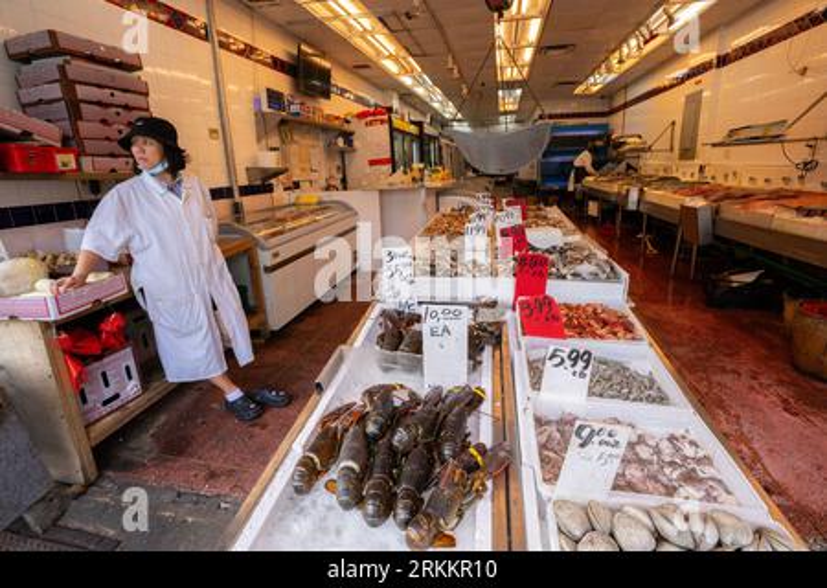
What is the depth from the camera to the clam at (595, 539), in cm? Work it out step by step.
Edges: (576, 547), (618, 547)
Physical span across the view: about 8.9 cm
Apparent span = 618 - 576 = 42 px
Focal length: about 430 px
Depth = focal length * physical span / apparent span = 430 * 8.9 / 42 = 91.1 cm
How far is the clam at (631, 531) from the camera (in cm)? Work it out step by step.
Edges: (611, 531), (652, 531)
Physical span across the view: about 8.6 cm
Apparent span = 652 - 611 = 41 px
Depth = focal length * physical span / apparent span = 430 * 8.6 / 41 = 90.2 cm
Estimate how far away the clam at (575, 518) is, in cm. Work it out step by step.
Edges: (573, 501), (573, 540)
Physical span across the view: about 8.6 cm
Apparent span = 540 - 501 = 39 px
Depth = focal length * physical span / apparent span = 430 * 8.6 / 39 = 94.8 cm
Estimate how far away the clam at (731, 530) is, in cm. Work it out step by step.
Edges: (712, 511), (750, 543)
Physical span across the view: about 10.6 cm
Apparent span = sqrt((750 - 712)^2 + (543 - 511)^2) = 50 px
Depth = focal length * physical span / apparent span = 430 * 10.6 / 50 = 91.2 cm
